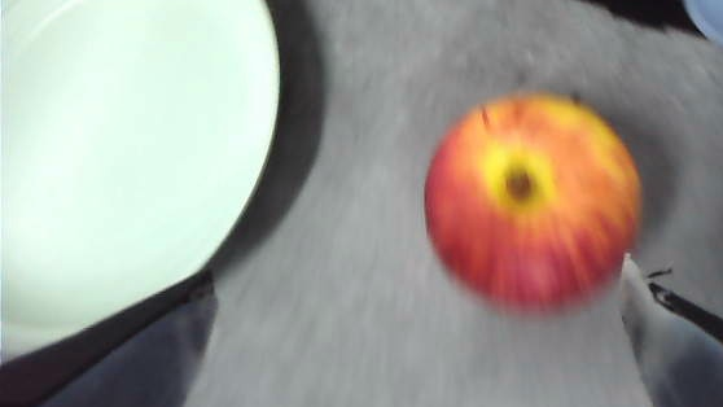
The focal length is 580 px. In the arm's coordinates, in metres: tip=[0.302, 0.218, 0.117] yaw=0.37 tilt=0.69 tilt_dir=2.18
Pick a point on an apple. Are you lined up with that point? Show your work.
Apple: pixel (533, 198)
Spot straight below the gripper: (474, 314)
Offset right in the image ≈ 0.025 m
Offset up in the image ≈ 0.032 m
Image right, in the arm's axes = (cos(yaw), sin(yaw)) = (cos(0.37), sin(0.37)) = (0.932, 0.362)
Image up, in the arm's axes = (-sin(yaw), cos(yaw)) = (-0.362, 0.932)
Move = offset right * image right + offset up * image up = 0.025 * (0.932, 0.362) + 0.032 * (-0.362, 0.932) = (0.012, 0.039) m
Target = tip + move = (0.302, 0.218) + (0.012, 0.039) = (0.314, 0.257) m
Distance to move = sqrt(0.012^2 + 0.039^2) = 0.041 m
Lined up (within 0.02 m)? 0.041 >= 0.02, so no
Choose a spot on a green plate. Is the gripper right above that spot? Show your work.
Green plate: pixel (117, 112)
Spot straight below the gripper: (474, 314)
Offset right in the image ≈ -0.172 m
Offset up in the image ≈ 0.097 m
Image right, in the arm's axes = (cos(yaw), sin(yaw)) = (cos(0.37), sin(0.37)) = (0.932, 0.362)
Image up, in the arm's axes = (-sin(yaw), cos(yaw)) = (-0.362, 0.932)
Move = offset right * image right + offset up * image up = -0.172 * (0.932, 0.362) + 0.097 * (-0.362, 0.932) = (-0.195, 0.028) m
Target = tip + move = (0.302, 0.218) + (-0.195, 0.028) = (0.107, 0.246) m
Distance to move = sqrt((-0.195)^2 + 0.028^2) = 0.197 m
Lined up (within 0.02 m)? 0.197 >= 0.02, so no
